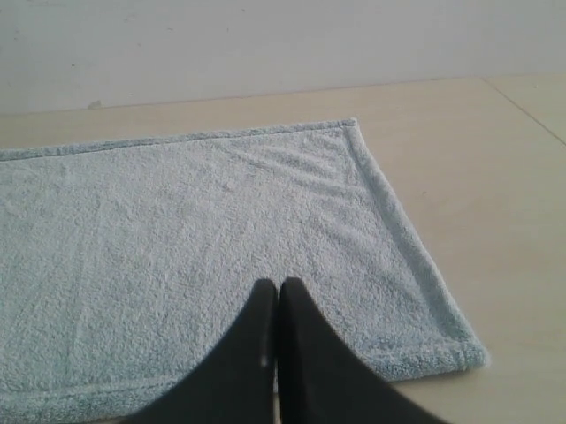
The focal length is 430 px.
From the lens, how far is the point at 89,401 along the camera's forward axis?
0.260m

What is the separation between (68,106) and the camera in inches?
23.65

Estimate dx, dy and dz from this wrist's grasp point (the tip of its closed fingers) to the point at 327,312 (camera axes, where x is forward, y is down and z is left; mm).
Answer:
(185, 50, -33)

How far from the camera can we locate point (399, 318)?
29.7cm

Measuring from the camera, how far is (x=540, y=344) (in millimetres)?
275

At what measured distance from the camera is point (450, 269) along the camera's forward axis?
32.8 centimetres

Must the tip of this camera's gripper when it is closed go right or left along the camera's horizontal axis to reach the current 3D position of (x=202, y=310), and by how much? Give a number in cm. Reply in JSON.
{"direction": "left", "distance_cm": 5.5}

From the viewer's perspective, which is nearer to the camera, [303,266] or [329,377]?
[329,377]

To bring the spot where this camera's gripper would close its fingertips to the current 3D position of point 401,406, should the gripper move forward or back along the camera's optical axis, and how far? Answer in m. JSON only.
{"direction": "back", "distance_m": 0.057}

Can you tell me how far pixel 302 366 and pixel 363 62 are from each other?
590mm

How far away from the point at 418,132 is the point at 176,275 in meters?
0.333

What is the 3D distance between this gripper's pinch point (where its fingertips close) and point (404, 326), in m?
0.199

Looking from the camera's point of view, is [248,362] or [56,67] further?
[56,67]

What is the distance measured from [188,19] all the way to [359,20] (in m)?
0.221

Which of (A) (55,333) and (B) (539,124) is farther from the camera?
(B) (539,124)

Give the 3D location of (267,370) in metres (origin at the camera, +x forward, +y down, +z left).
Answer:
(0.075, 0.030, 0.002)

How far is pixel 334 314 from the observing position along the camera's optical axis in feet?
0.993

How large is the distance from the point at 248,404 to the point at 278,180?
384mm

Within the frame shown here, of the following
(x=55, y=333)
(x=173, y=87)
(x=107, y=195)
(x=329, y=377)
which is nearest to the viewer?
(x=329, y=377)

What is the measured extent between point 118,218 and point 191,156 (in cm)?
12.2

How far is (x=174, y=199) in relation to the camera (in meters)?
0.419

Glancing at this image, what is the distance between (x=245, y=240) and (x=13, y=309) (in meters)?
0.175

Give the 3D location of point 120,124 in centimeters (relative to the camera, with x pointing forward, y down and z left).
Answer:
(55.4, -8.9, 20.3)

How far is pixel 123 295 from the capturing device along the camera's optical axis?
0.322 m

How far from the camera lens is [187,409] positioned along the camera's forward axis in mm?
60

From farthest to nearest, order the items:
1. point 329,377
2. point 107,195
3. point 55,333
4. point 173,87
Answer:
point 173,87 → point 107,195 → point 55,333 → point 329,377

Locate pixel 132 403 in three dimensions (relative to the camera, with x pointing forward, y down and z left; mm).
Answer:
(258, 122, 88)
